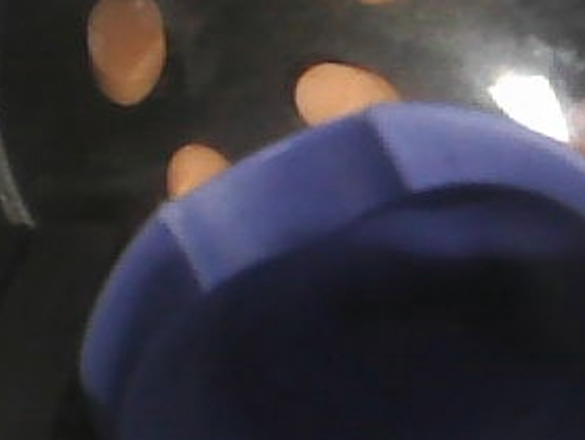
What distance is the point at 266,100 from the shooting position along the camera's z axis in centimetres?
23.4

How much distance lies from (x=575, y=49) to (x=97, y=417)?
0.542 feet

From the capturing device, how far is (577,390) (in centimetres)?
9.3

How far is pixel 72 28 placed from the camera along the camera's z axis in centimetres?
22.8

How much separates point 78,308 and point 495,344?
0.04 metres

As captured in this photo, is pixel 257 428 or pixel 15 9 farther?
pixel 15 9

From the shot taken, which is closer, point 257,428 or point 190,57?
point 257,428

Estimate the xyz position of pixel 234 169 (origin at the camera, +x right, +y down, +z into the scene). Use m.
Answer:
(-0.005, -0.004, 0.086)

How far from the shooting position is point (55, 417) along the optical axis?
0.285 feet

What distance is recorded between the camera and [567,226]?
0.09 m

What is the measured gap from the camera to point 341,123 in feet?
0.28

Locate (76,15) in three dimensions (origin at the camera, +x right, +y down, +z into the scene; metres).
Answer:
(-0.047, -0.045, 0.227)

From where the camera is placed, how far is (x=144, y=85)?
23.4 cm

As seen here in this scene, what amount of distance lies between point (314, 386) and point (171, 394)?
1.3 cm

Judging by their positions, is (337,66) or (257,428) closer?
(257,428)

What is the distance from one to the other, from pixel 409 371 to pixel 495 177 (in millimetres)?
21

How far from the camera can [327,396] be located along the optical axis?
0.10m

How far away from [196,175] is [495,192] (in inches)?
6.08

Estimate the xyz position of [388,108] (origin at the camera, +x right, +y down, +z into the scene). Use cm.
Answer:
(0.8, -0.9, 8.6)

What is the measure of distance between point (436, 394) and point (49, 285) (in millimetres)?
37

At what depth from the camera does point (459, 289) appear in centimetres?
9.2
